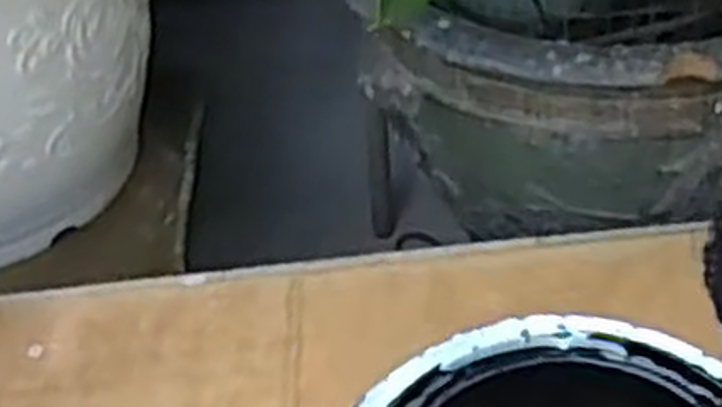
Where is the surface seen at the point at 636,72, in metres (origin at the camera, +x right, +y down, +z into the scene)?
(0.167, -0.080, 0.728)

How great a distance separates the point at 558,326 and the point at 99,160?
0.685 meters

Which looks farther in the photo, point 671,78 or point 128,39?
point 128,39

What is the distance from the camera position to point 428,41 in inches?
30.96

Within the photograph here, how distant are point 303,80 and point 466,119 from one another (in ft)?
1.653

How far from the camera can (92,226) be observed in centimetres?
92.9

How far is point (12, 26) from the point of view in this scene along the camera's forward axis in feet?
2.495

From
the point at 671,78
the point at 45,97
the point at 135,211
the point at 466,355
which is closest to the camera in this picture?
the point at 466,355

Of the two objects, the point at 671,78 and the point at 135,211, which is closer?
the point at 671,78

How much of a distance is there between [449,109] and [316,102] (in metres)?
0.491

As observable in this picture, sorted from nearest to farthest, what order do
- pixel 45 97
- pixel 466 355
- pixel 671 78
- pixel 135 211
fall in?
pixel 466 355
pixel 671 78
pixel 45 97
pixel 135 211

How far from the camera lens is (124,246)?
36.24 inches

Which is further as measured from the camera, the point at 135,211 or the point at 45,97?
the point at 135,211

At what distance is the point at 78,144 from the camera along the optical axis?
858mm

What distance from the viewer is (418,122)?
2.865 feet

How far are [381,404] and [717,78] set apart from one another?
530 mm

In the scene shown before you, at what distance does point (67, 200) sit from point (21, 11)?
0.177m

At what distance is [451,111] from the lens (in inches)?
33.28

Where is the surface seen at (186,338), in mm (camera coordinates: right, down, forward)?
(-104, 81, 740)

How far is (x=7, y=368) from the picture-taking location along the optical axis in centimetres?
73.2

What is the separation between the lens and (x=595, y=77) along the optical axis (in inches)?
28.77

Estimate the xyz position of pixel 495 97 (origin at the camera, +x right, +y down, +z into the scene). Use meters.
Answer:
(0.090, -0.071, 0.805)

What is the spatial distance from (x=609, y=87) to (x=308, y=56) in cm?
61.5
